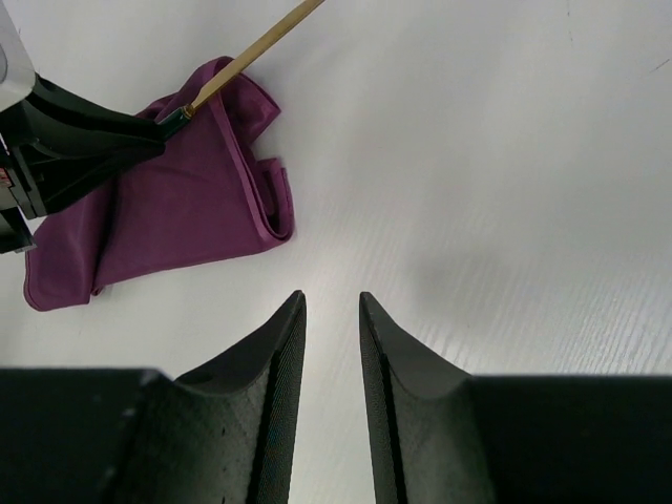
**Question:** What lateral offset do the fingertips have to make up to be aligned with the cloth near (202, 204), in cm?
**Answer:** Left: 9.6 cm

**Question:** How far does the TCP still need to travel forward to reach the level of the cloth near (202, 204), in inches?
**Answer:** About 5.3 in

